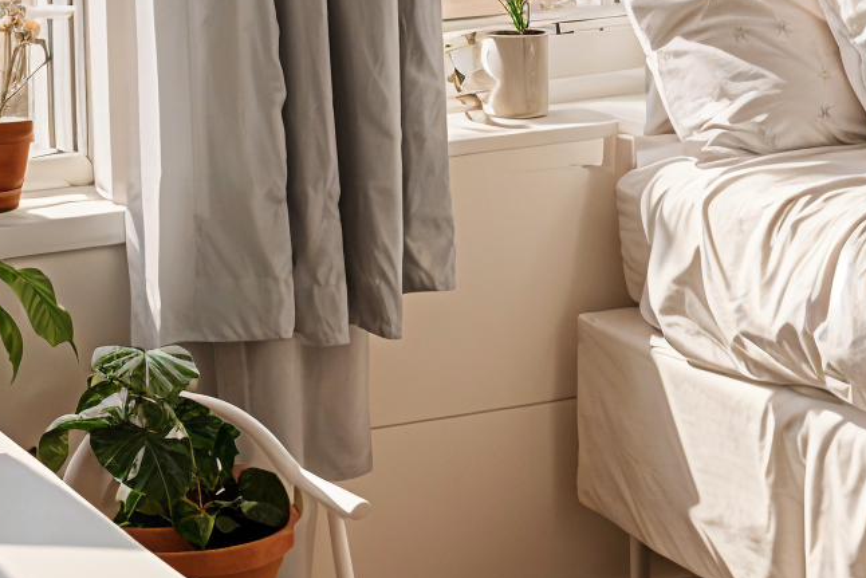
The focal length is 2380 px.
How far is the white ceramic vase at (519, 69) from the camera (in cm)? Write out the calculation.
Edge pixels: (515, 30), (515, 120)
Real span ≈ 13.6 cm
Span in pixels = 120 − 30 = 90 px
Distance from the camera = focal length × real span / span in pixels = 2380 × 13.6 / 90 = 359.6 cm
